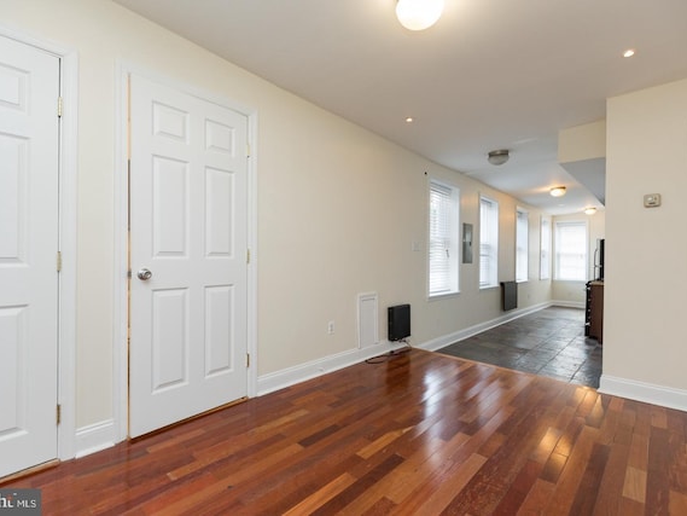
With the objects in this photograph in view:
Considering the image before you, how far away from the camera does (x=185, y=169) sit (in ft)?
7.46

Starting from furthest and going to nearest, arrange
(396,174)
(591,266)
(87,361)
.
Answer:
(591,266)
(396,174)
(87,361)

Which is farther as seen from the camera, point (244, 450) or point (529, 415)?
point (529, 415)

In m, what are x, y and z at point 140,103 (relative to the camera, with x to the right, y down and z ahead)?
(-1.22, -0.93, 2.07)

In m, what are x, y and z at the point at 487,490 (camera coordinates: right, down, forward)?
(0.68, 1.10, 1.63)

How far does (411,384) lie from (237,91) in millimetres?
2750

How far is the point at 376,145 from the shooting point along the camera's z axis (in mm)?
3892

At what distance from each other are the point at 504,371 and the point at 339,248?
200cm

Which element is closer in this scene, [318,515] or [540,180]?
[318,515]

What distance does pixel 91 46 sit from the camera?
6.18 ft

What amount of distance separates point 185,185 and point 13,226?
882 millimetres

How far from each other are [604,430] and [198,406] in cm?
268

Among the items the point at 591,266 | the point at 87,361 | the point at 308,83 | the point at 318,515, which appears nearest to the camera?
the point at 318,515

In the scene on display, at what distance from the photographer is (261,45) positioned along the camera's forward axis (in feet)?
7.56

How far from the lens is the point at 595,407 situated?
2575 millimetres

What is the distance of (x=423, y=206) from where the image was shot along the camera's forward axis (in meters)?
4.65

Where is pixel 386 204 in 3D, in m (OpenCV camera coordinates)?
(0.51, -0.62, 4.03)

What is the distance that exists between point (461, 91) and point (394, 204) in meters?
1.54

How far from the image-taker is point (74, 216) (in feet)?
6.02

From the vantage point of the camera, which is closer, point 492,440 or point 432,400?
point 492,440

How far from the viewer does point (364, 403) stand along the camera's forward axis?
2.61 m

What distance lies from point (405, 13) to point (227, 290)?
6.65 ft

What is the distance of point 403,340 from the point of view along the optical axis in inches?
165
